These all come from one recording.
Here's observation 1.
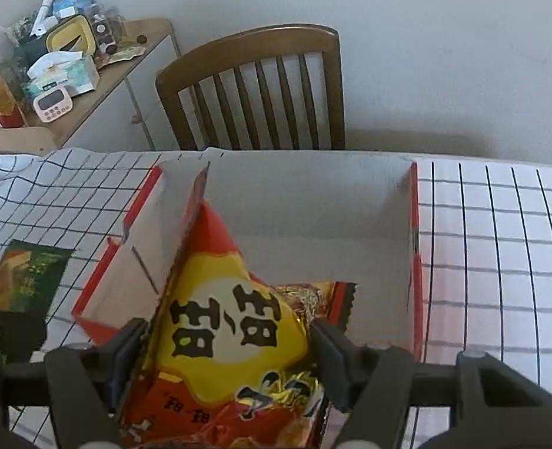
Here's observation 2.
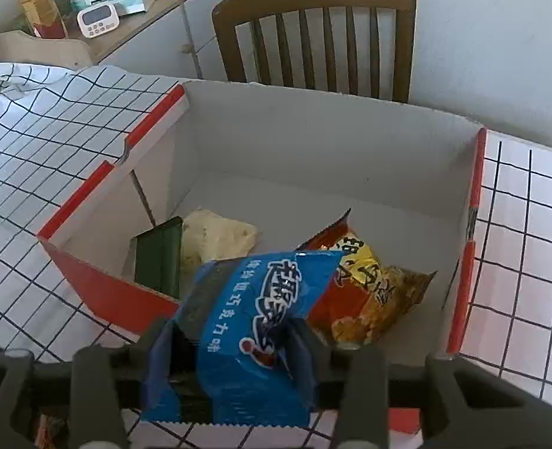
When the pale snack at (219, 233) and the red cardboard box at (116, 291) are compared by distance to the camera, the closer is the red cardboard box.
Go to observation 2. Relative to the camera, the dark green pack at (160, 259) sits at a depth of 35 centimeters.
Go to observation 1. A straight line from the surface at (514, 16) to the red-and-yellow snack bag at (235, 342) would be 120 centimeters long.
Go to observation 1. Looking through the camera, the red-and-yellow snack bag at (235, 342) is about 12 centimeters away.
